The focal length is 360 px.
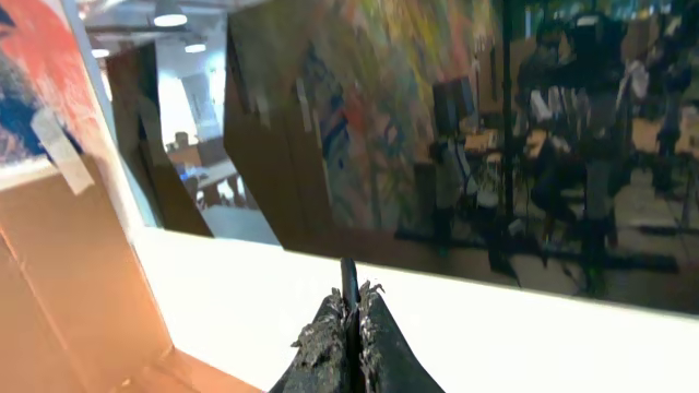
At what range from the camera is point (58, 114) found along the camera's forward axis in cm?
82.8

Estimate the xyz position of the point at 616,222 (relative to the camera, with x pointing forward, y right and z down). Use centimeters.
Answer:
(39.3, 30.3, 3.1)

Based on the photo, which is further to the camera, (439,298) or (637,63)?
(439,298)

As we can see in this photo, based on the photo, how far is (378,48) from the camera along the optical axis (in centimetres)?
46.4

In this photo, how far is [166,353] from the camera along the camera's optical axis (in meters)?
1.033

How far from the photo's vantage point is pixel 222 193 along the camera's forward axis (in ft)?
2.473

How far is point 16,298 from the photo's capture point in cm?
76.6

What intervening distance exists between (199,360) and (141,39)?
83.1 centimetres

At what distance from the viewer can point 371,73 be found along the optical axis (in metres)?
0.481

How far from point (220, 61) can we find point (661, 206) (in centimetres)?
65.5

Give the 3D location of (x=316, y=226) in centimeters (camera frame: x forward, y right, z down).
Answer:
(64.2, -5.5, 5.8)

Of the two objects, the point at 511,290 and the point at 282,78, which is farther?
the point at 282,78

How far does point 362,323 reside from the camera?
7.9 centimetres

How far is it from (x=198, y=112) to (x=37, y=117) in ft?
1.370

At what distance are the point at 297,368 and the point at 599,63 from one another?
42.5 centimetres

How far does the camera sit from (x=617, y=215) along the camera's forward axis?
1.281ft

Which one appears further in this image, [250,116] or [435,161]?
[250,116]

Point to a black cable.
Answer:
[350,276]
